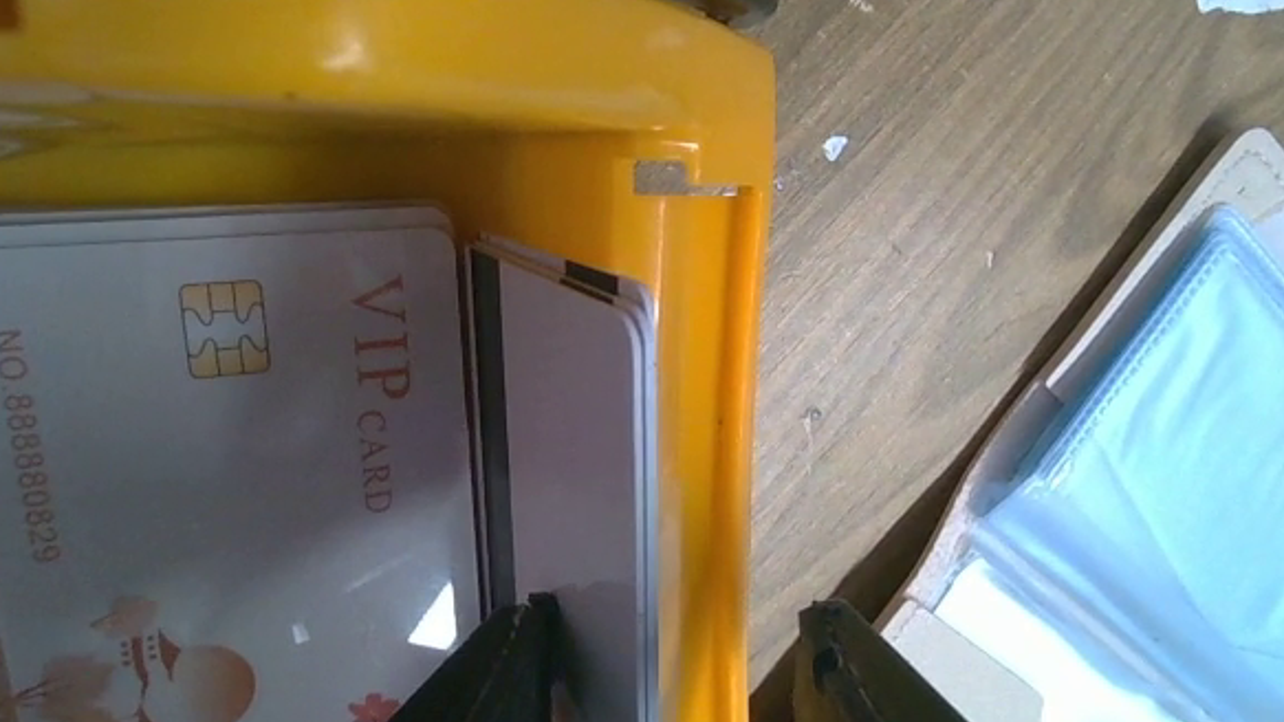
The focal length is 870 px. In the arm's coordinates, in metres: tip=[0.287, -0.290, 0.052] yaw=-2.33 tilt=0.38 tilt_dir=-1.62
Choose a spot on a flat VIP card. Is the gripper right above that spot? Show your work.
Flat VIP card: at (212, 472)
Spot straight below the gripper: (675, 655)
Gap right in the picture ≈ -0.048 m
Gap up in the picture ≈ 0.019 m
Picture right, in the arm's axes = (cos(yaw), sin(yaw)) = (cos(-2.33), sin(-2.33)) = (-0.688, -0.725)
Picture up, in the arm's axes = (-sin(yaw), cos(yaw)) = (0.725, -0.688)
Move = gap right × picture right + gap up × picture up = -0.048 × (-0.688, -0.725) + 0.019 × (0.725, -0.688) = (0.047, 0.022) m
Goal = tip + move = (0.287, -0.290) + (0.047, 0.022) = (0.334, -0.268) m
Length of the move = √(0.047² + 0.022²) = 0.052 m
Lined up (within 0.02 m)? 0.052 ≥ 0.02, so no
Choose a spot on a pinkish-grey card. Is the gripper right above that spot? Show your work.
Pinkish-grey card: at (573, 472)
Spot straight below the gripper: (675, 655)
Gap right in the picture ≈ -0.010 m
Gap up in the picture ≈ 0.022 m
Picture right, in the arm's axes = (cos(yaw), sin(yaw)) = (cos(-2.33), sin(-2.33)) = (-0.688, -0.725)
Picture up, in the arm's axes = (-sin(yaw), cos(yaw)) = (0.725, -0.688)
Move = gap right × picture right + gap up × picture up = -0.010 × (-0.688, -0.725) + 0.022 × (0.725, -0.688) = (0.023, -0.008) m
Goal = tip + move = (0.287, -0.290) + (0.023, -0.008) = (0.310, -0.298) m
Length of the move = √(0.023² + (-0.008)²) = 0.024 m
Lined up (within 0.02 m)? 0.024 ≥ 0.02, so no
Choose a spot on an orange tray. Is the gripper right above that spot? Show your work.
Orange tray: at (366, 7)
Spot straight below the gripper: (675, 655)
Gap right in the picture ≈ -0.026 m
Gap up in the picture ≈ 0.061 m
Picture right, in the arm's axes = (cos(yaw), sin(yaw)) = (cos(-2.33), sin(-2.33)) = (-0.688, -0.725)
Picture up, in the arm's axes = (-sin(yaw), cos(yaw)) = (0.725, -0.688)
Move = gap right × picture right + gap up × picture up = -0.026 × (-0.688, -0.725) + 0.061 × (0.725, -0.688) = (0.062, -0.023) m
Goal = tip + move = (0.287, -0.290) + (0.062, -0.023) = (0.349, -0.313) m
Length of the move = √(0.062² + (-0.023)²) = 0.066 m
Lined up (within 0.02 m)? 0.066 ≥ 0.02, so no
